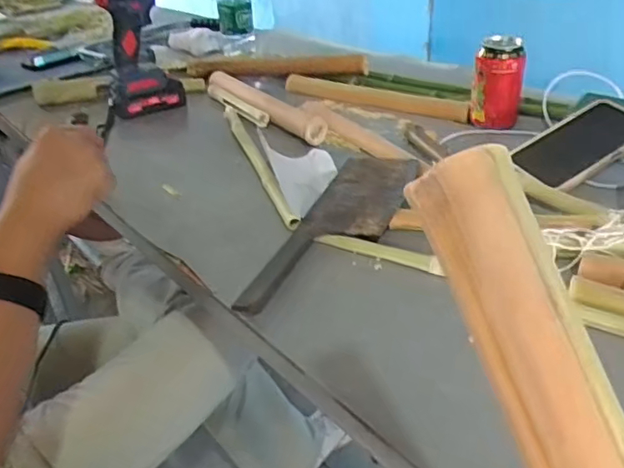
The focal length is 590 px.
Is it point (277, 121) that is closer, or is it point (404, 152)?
point (404, 152)

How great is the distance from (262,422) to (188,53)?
67.8cm

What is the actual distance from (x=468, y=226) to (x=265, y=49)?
1.022 metres

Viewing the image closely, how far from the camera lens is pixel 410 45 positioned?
1.559 metres

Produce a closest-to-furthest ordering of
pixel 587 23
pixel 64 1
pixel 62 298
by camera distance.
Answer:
pixel 62 298, pixel 587 23, pixel 64 1

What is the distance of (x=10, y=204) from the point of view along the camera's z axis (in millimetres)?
512

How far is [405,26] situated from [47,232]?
1246mm

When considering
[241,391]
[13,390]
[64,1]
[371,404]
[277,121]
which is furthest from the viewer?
[64,1]

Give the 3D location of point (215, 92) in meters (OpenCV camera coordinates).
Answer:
(-0.152, -0.224, 0.940)

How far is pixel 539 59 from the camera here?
4.449ft

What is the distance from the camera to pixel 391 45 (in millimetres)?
1541

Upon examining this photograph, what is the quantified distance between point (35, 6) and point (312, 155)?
121.3 cm

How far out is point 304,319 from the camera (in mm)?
500

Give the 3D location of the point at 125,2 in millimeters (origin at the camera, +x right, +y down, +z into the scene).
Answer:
(-260, -323, 829)

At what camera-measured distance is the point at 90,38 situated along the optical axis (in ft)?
4.195

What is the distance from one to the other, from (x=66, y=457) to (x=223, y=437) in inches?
16.06

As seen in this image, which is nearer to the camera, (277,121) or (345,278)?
(345,278)

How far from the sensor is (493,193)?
18.6 centimetres

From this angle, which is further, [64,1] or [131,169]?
[64,1]

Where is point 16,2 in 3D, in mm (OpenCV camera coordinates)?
(-783, -611, 1572)

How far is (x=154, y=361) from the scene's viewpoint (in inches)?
26.30

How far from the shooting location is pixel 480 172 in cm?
18.7

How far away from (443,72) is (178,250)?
63.2 cm
